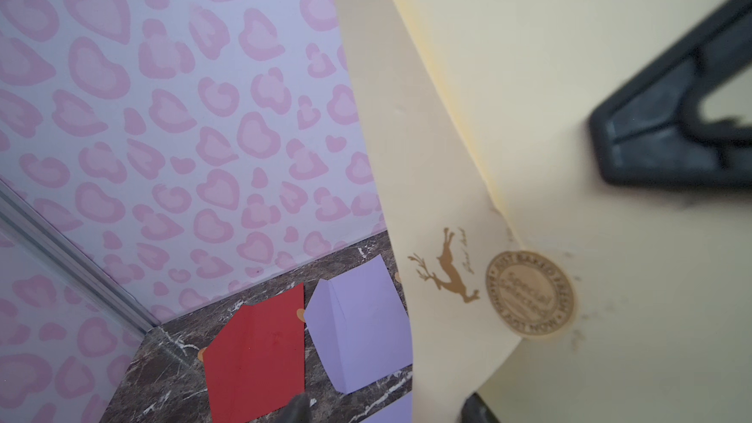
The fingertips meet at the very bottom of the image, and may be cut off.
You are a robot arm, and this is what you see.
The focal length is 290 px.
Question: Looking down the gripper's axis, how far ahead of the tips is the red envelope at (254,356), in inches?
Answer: 10.7 inches

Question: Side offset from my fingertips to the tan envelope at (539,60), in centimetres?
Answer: 3.6 centimetres to the right

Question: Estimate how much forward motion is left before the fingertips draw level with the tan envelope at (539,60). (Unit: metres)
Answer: 0.014 metres

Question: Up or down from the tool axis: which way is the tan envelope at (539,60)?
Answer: Up

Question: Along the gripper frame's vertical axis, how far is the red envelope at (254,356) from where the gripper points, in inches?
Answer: 10.6 inches down

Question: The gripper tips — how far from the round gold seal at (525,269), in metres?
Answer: 0.062 metres

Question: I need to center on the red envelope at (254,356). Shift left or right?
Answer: Left

